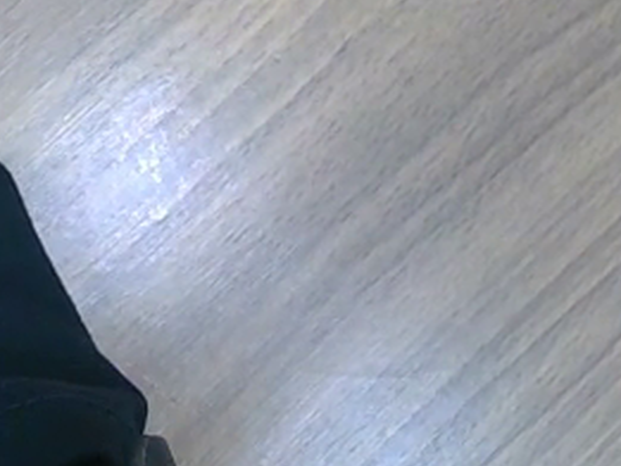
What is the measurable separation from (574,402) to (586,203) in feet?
0.16

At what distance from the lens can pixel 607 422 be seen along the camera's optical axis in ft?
0.76

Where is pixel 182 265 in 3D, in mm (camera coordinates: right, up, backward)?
(-29, -7, -211)

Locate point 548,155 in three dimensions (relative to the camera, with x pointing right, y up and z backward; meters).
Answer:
(0.055, 0.017, -0.235)

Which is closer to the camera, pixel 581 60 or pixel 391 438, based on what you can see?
pixel 391 438

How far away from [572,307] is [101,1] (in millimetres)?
131

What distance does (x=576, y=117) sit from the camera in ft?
0.78

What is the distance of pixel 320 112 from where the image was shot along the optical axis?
223mm

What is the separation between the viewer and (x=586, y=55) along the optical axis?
0.786 feet

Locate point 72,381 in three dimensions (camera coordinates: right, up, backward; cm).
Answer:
(-5.2, -3.2, -19.8)

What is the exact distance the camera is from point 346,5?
22.7 cm

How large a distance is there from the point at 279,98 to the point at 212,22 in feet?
0.08

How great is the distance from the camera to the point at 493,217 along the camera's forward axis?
0.755 feet

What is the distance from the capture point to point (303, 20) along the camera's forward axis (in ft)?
0.73

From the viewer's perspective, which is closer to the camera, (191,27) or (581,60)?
(191,27)

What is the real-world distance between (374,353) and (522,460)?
0.144 ft

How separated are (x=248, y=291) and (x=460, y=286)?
5.0 centimetres

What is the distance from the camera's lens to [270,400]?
21.3 cm

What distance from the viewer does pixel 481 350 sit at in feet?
0.74

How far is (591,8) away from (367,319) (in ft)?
0.30
